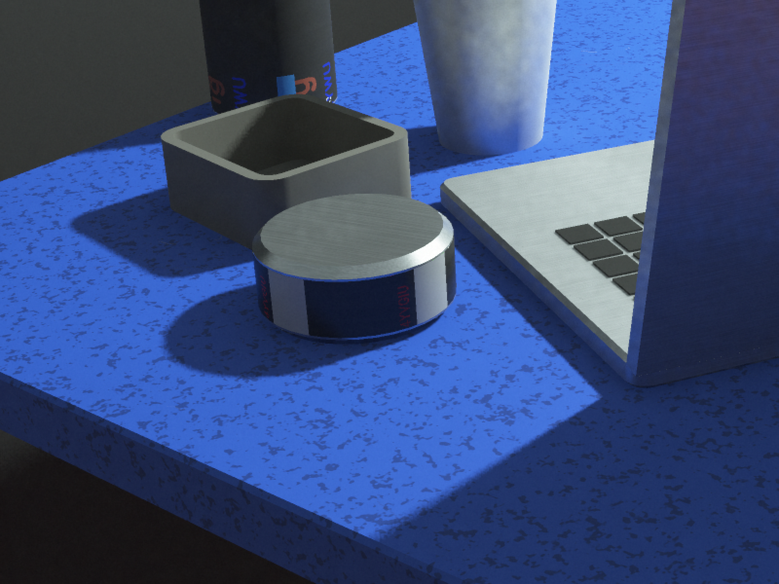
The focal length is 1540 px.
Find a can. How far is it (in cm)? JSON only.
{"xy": [354, 268], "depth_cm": 61.3}
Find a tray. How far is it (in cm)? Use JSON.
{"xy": [278, 150], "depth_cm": 81.2}
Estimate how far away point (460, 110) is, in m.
0.806
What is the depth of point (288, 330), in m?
0.633
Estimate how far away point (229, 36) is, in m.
0.859
